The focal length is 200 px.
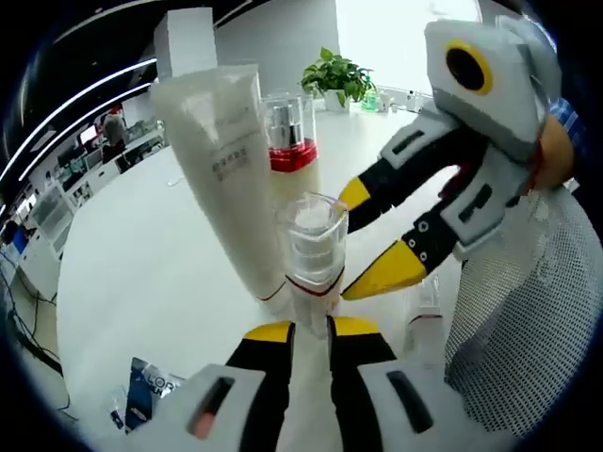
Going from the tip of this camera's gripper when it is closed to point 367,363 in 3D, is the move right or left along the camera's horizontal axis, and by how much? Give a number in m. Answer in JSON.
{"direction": "right", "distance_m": 0.026}

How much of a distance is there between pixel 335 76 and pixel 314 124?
0.365 m

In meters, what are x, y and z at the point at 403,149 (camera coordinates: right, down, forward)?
(0.063, -0.049, 0.109)

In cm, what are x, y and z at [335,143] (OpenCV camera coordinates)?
(8.6, -23.1, 51.6)

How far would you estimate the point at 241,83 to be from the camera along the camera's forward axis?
0.076 m

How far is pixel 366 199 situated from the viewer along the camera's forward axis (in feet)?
0.372

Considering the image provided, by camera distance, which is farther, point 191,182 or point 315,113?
point 315,113

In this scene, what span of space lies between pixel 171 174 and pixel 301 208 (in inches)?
21.99

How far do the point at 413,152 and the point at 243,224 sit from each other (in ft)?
0.356

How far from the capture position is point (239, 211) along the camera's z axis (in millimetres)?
97

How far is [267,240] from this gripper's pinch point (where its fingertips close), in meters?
0.047

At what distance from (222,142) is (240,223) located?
0.042 meters

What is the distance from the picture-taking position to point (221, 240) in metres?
0.106

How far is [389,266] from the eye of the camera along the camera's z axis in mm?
92

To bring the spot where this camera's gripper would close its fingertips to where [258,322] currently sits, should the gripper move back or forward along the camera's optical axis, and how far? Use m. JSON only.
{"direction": "forward", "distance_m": 0.041}

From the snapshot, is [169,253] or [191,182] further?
[169,253]

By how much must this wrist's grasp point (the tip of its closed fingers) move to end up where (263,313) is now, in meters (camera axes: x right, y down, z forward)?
(-0.037, 0.032, 0.049)

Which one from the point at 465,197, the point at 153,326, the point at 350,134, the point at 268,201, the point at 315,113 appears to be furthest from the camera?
the point at 315,113

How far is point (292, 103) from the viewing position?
0.364 feet

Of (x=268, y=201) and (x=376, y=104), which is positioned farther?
(x=376, y=104)

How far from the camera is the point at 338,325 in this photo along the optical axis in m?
0.090

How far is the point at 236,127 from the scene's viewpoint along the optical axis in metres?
0.082

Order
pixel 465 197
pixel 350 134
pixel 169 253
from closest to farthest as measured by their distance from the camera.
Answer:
pixel 465 197, pixel 169 253, pixel 350 134

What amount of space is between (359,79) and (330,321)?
113.4cm

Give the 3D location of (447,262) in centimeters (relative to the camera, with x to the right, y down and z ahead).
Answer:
(17.5, 4.4, 19.7)

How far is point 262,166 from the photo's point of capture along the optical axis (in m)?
0.104

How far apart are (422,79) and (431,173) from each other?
2480mm
